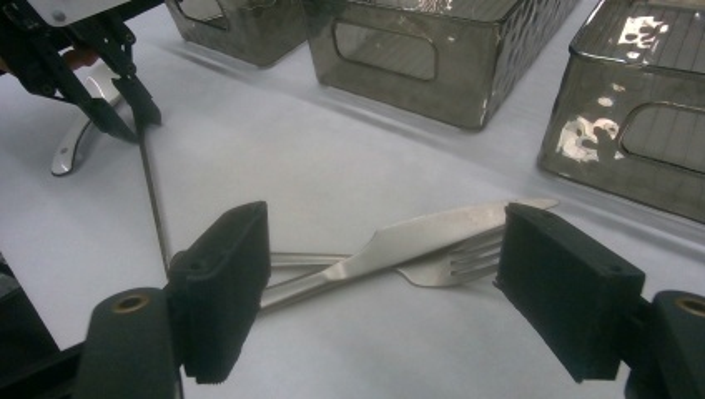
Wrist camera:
### Next, the distance between the spot at pixel <473, 291> and the spot at pixel <444, 333>. (Unit: centimetres)
2.6

### Which is farther away in this picture, the spot at pixel <426, 383> or the spot at pixel <318, 210>?
spot at pixel <318, 210>

### Where along the depth axis is the spot at pixel <391, 205>, counting from the camera, in centimetres?
21.9

### Estimate how far from the lens the spot at pixel <473, 291> is. (Unit: centimetres)
17.8

### Which one is farther, camera-wise: the spot at pixel <444, 333> or the spot at pixel <88, 87>?
spot at pixel <88, 87>

